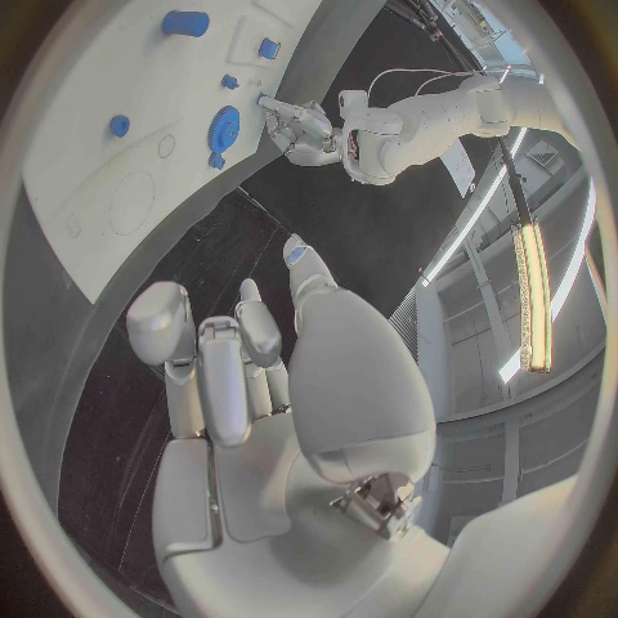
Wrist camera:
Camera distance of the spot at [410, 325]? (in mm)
~1554 mm
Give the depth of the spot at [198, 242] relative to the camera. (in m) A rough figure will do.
~0.66 m
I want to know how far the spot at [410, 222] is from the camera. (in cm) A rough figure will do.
~87 cm
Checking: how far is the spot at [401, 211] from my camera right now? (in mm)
~852 mm
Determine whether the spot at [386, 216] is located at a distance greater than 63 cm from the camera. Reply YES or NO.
YES
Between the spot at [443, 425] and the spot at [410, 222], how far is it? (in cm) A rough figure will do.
~164 cm
